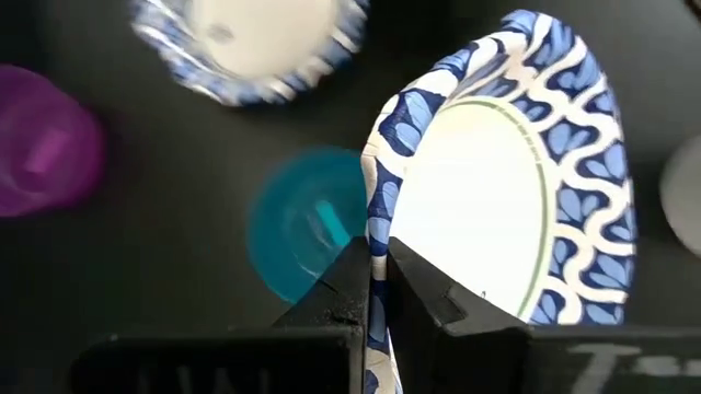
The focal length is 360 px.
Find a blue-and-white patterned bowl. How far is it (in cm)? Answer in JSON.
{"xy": [164, 23], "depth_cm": 28.4}
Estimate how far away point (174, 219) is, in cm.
31.0
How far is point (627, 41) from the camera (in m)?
0.29
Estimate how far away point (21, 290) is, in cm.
31.8
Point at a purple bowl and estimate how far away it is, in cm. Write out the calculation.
Location: (49, 129)
Endpoints: (51, 82), (51, 207)
Size in pixels = 207 - 82 = 125 px
Physical size ≈ 10.1 cm
Distance = focal length · physical size / size in pixels = 360 · 10.1 / 125 = 29.1 cm
